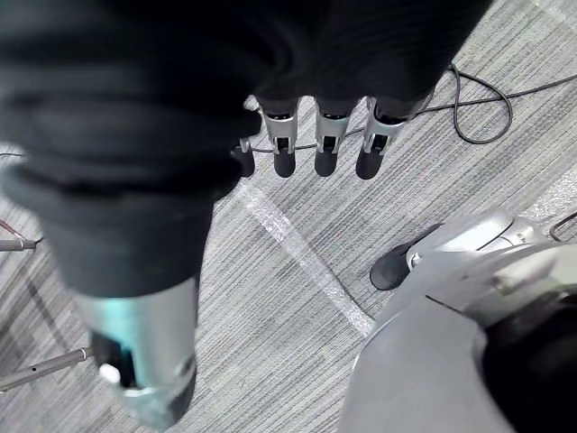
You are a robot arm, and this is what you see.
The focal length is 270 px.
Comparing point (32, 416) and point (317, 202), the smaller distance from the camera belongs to point (317, 202).
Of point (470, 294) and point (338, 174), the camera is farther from point (338, 174).
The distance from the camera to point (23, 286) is 893 mm.
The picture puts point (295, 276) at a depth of 620 mm.
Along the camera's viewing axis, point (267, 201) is 647 mm out.
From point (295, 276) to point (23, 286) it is 928 mm.
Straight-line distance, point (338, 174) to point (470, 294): 485 mm.
